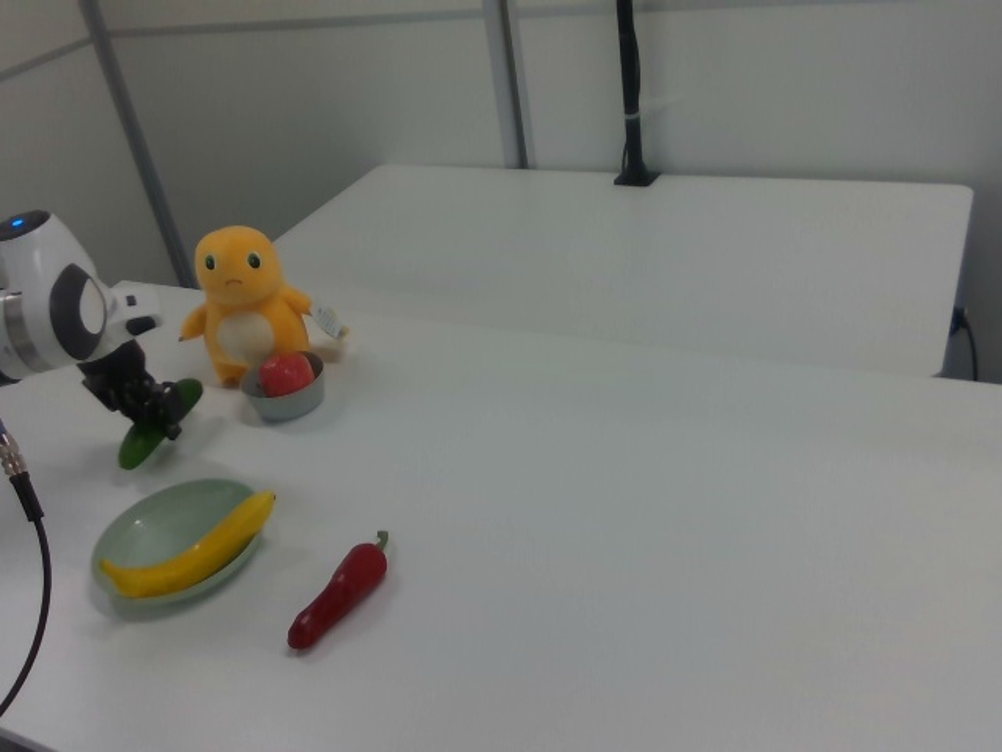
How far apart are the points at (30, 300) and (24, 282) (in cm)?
2.4
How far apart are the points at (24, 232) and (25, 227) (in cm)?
0.8
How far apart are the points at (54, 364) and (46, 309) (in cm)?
6.4
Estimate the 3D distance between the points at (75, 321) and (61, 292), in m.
0.035
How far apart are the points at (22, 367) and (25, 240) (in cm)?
13.5
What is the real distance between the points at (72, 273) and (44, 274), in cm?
3.3
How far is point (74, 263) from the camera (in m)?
1.056
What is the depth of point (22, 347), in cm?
98.7
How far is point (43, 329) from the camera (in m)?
0.983
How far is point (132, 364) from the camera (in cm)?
117.3
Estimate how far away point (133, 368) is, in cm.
117.7
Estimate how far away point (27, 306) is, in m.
0.985
